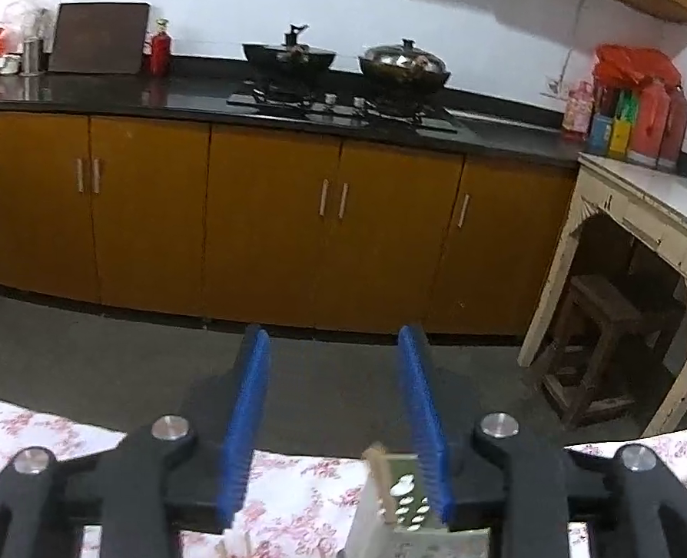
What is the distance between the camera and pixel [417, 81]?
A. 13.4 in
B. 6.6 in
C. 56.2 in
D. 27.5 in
C. 56.2 in
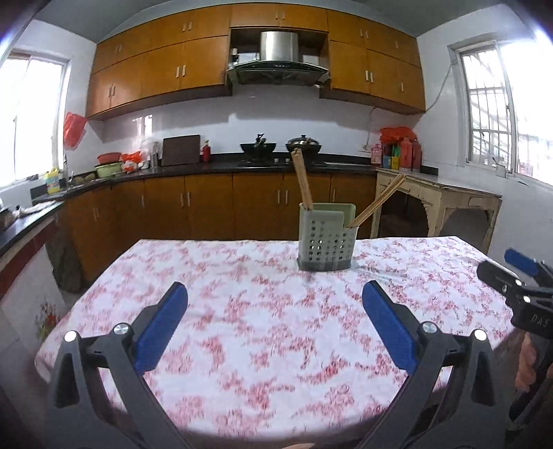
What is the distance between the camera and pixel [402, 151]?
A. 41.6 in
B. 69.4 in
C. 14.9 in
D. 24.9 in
B. 69.4 in
